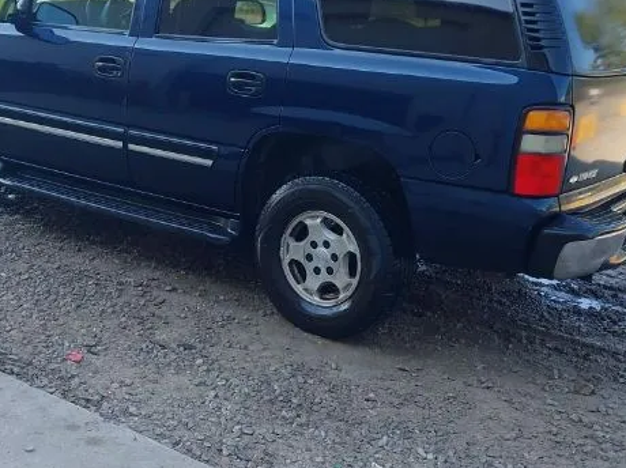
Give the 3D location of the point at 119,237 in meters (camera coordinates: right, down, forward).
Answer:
(-1.25, 0.02, 5.63)

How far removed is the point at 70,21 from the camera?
5.04m

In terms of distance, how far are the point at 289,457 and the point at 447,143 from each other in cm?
144

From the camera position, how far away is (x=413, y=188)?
3850mm

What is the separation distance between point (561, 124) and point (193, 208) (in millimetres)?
2040

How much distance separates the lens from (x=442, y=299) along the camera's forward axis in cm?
492

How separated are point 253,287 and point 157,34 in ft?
4.86

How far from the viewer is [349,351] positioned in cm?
417

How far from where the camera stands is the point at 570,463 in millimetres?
3321

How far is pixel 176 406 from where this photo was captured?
3.56 m

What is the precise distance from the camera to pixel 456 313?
4.73 m

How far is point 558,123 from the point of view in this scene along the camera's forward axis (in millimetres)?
3515

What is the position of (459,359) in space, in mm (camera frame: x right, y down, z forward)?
(686, 590, 4186)

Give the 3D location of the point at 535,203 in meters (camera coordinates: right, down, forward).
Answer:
(0.90, -0.13, 3.60)

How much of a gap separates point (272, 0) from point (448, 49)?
3.22 ft

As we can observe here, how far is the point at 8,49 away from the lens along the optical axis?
17.0ft

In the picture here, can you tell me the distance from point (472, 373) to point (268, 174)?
1392 mm

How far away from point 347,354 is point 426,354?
0.38 meters

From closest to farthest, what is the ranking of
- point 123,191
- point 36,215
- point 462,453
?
point 462,453 → point 123,191 → point 36,215

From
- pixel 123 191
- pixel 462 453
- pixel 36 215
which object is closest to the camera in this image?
pixel 462 453

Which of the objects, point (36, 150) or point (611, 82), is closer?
point (611, 82)

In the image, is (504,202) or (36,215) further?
(36,215)

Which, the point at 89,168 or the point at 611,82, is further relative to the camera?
the point at 89,168
